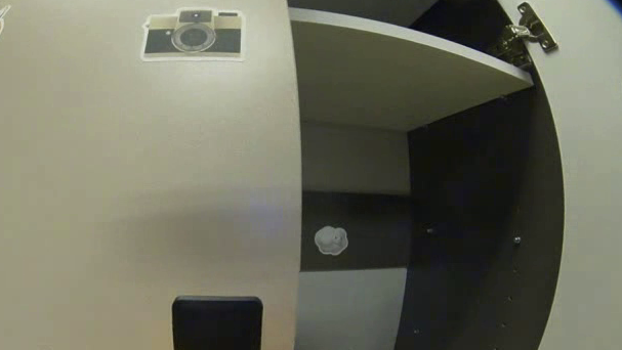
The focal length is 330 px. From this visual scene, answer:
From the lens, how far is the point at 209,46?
5.65 inches

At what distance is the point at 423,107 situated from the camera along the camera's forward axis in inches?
15.99

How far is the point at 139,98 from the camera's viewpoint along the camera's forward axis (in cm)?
13.1

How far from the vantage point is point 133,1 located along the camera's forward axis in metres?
0.139

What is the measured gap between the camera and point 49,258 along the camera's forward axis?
10.7 centimetres

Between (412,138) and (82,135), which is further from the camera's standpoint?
(412,138)

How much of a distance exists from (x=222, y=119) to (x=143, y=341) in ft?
0.392

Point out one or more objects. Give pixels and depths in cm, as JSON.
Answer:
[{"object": "pale shelf", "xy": [381, 67], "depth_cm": 29.3}]

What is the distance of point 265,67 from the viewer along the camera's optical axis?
0.486ft

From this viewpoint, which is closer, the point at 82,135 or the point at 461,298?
the point at 82,135

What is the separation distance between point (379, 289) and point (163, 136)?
0.449 metres

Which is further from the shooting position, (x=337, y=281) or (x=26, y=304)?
(x=337, y=281)

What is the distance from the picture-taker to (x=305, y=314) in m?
0.451

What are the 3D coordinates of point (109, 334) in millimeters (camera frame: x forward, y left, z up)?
(109, 88, -80)

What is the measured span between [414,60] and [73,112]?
0.878 feet

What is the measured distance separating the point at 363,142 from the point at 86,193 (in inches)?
17.27

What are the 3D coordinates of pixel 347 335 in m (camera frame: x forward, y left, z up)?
(0.457, -0.072, -0.276)

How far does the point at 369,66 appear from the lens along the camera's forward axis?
291 mm
